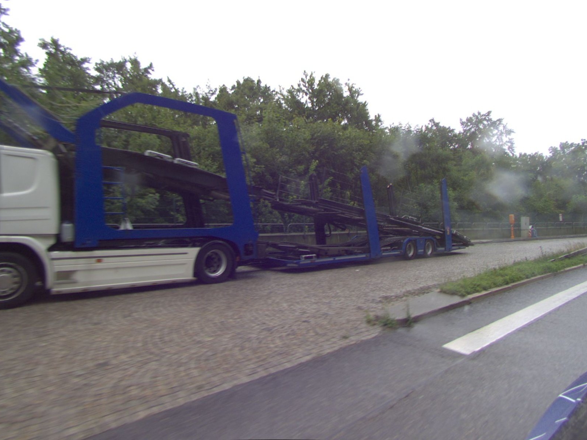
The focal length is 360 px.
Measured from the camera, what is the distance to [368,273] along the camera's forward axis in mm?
9944

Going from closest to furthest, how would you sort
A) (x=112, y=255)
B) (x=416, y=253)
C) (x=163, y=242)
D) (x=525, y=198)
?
(x=112, y=255)
(x=163, y=242)
(x=416, y=253)
(x=525, y=198)

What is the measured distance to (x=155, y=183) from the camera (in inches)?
380

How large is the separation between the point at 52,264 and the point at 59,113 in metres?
2.54

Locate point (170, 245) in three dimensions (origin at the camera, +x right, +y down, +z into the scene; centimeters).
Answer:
(-285, 56, 833)

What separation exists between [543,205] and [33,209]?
49.9 metres

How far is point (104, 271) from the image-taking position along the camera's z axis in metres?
6.66

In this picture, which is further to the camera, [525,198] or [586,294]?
[525,198]

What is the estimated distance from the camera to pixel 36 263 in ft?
19.8

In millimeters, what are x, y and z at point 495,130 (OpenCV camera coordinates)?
(26934, -11474, 49577)

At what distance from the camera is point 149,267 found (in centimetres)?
728

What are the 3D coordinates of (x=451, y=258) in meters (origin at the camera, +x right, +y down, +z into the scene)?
(5.89, 1.40, 13.89)

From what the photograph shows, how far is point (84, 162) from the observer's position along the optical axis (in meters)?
6.43

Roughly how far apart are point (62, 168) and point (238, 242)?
389 centimetres

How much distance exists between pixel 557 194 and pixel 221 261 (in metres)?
47.2

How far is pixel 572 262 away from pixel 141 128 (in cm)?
1293

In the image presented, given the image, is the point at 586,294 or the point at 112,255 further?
the point at 586,294

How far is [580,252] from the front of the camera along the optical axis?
514 inches

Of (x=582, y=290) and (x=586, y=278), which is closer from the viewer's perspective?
(x=582, y=290)

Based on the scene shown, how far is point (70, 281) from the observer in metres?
6.27

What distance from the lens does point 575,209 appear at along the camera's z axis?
45.2 metres

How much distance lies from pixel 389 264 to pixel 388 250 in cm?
70

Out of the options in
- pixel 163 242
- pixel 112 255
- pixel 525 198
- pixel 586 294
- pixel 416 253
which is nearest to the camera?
pixel 112 255
